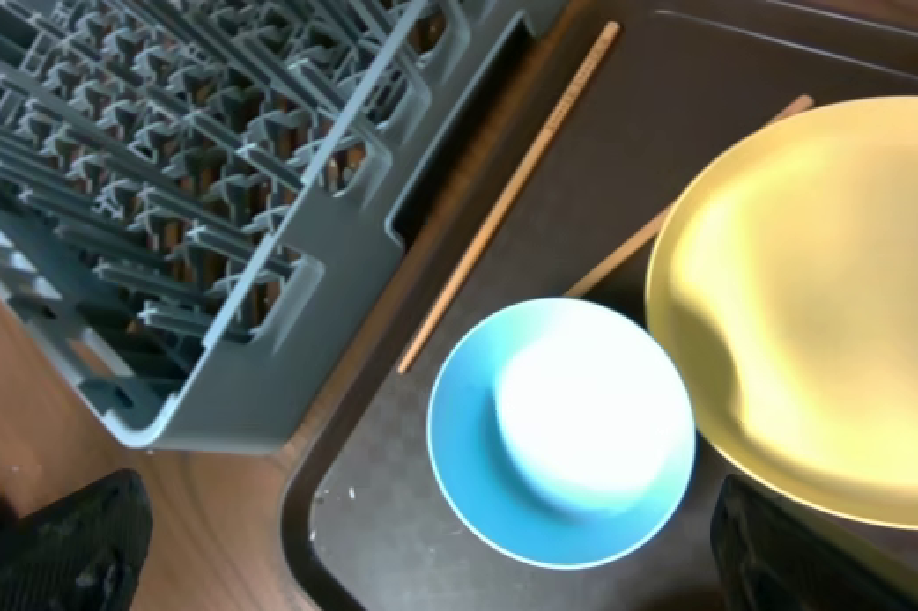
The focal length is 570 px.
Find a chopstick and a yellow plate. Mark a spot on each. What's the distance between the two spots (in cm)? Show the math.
Chopstick: at (601, 44), depth ≈ 32.9 cm
Yellow plate: at (821, 273), depth ≈ 26.4 cm
Offset in the image plane ≈ 16.0 cm
Depth offset = 32.9 - 26.4 = 6.5 cm
Distance = sqrt(offset in the image plane^2 + depth offset^2) = sqrt(16.0^2 + 6.5^2) = 17.3 cm
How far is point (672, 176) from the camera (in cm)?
30.0
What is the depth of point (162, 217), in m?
0.431
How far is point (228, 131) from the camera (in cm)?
41.1
